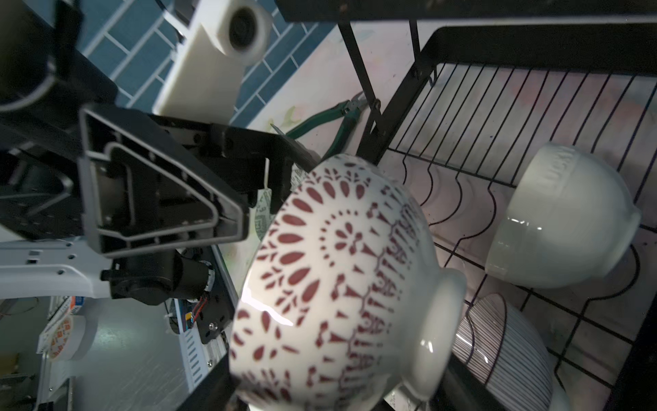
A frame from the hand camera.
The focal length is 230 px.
What distance separates the surface at [214, 211] from the surface at [121, 38]? I need it in centimeters. Roughly is fine. Reply in plain English.
=> It's about 53cm.
Where along the depth axis is the surface at [181, 240], counting from the camera? I need it in centimeters. Roughly is fine. Reply in plain English.
=> I'd say 11cm.
is the camera less than 7cm away from the surface at [214, 211]
Write 1 for yes and 0 for no.
=> 0
Compute the depth of the surface at [502, 383] in camera coordinates. I need it in centimeters. Roughly is fine. Reply in plain English.
=> Its depth is about 13cm.
